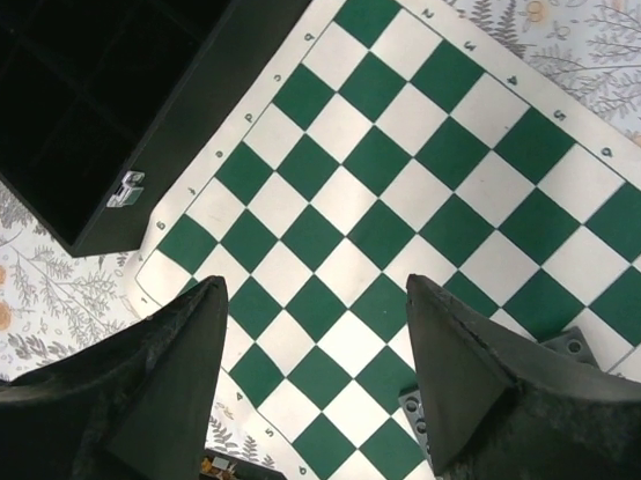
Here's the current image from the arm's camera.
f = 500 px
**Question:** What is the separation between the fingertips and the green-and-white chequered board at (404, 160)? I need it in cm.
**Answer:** 22.0 cm

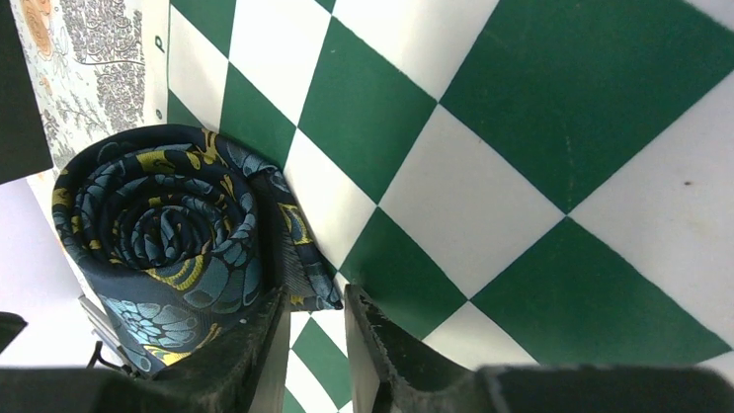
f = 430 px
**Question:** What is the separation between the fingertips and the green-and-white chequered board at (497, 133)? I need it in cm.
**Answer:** 8.1 cm

